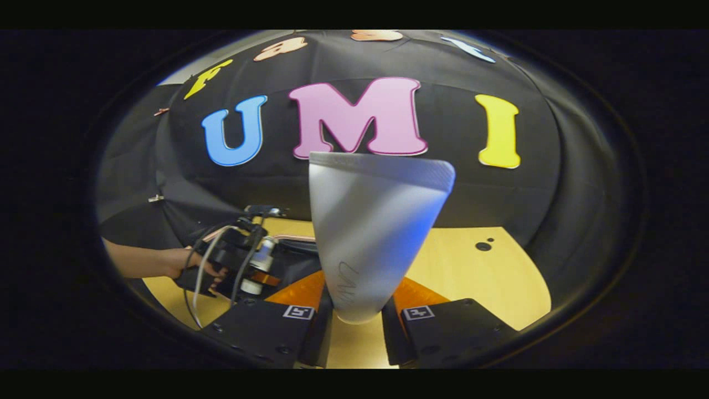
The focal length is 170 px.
Operator: Figure out whether the silver-grey tube at x=376, y=233 or the wooden table at x=471, y=271 is nearer the camera.
Options: the silver-grey tube | the wooden table
Robot: the silver-grey tube
Operator: Depth estimate for pixel x=434, y=122, please.
Options: 737mm | 74mm | 343mm | 159mm
Robot: 343mm
Operator: Is pixel x=258, y=171 nearer the camera than pixel x=326, y=307, or is it the reverse?
Options: pixel x=258, y=171 | pixel x=326, y=307
Robot: pixel x=326, y=307
Operator: Is pixel x=256, y=166 more in the foreground than pixel x=380, y=260?
Options: No | Yes
Robot: No
Operator: For my depth test, please say which of pixel x=435, y=239 and pixel x=316, y=311 is the farther object.
Options: pixel x=316, y=311 | pixel x=435, y=239
Robot: pixel x=435, y=239
